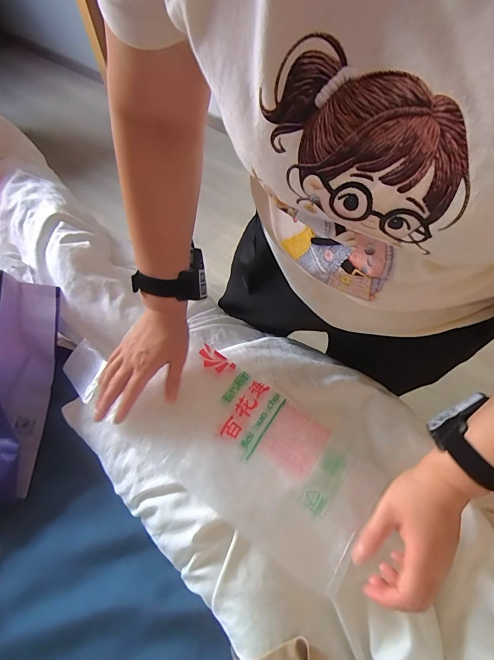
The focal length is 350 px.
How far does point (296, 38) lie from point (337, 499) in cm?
39.4

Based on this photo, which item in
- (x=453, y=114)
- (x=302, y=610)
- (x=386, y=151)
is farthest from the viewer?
(x=302, y=610)

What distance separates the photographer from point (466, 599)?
40.1 cm

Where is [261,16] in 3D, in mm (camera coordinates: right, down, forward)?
(6, -136, 154)

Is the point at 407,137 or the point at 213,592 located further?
the point at 213,592

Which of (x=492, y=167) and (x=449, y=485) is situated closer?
(x=492, y=167)

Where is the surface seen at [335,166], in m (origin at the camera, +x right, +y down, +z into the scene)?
(0.044, -0.082, 0.178)

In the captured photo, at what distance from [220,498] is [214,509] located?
0.013 metres

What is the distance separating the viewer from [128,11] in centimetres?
23.1

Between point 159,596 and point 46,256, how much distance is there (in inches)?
21.28

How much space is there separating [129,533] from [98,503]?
0.203 feet

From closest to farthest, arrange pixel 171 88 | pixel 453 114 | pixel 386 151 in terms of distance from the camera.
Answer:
pixel 453 114, pixel 386 151, pixel 171 88

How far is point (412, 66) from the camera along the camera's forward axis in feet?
0.472

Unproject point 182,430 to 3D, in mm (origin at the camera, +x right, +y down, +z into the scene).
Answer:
(-79, 123, 433)

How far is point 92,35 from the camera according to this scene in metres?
1.926

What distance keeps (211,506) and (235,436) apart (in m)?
0.080

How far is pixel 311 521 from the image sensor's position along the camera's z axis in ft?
1.260

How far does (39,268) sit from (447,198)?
628mm

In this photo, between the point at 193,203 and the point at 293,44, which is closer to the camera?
the point at 293,44

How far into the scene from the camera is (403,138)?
159 millimetres

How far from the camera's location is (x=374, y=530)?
0.330 meters

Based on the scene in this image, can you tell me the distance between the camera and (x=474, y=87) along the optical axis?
0.444 feet

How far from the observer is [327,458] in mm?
405
